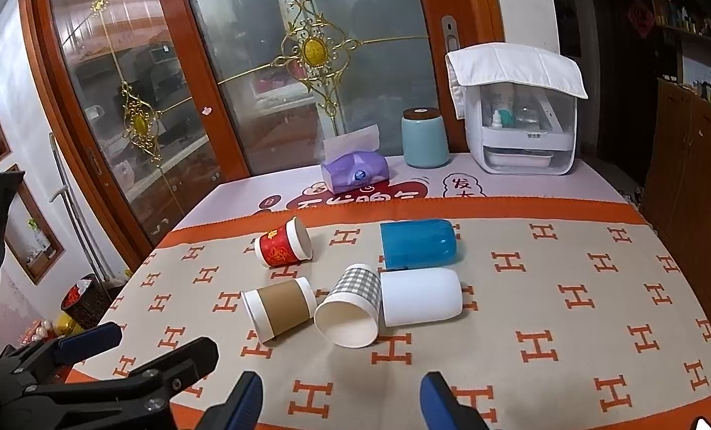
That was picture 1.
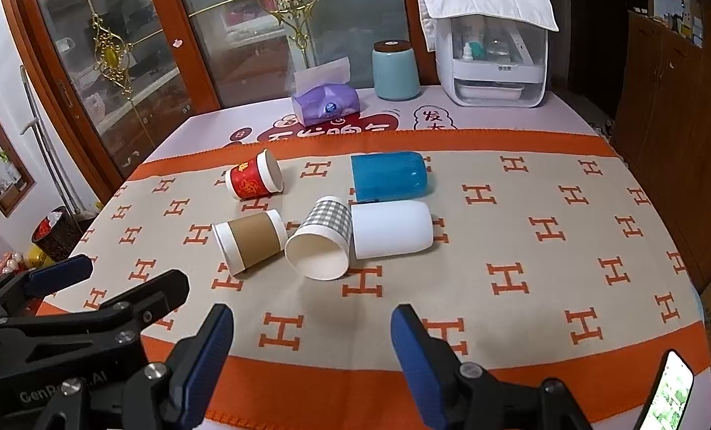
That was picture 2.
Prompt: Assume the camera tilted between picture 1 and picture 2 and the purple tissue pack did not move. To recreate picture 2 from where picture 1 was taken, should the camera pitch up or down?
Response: down

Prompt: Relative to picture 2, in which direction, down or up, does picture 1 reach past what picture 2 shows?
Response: up

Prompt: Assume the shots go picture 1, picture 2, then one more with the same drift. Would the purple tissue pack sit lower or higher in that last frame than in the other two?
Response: higher

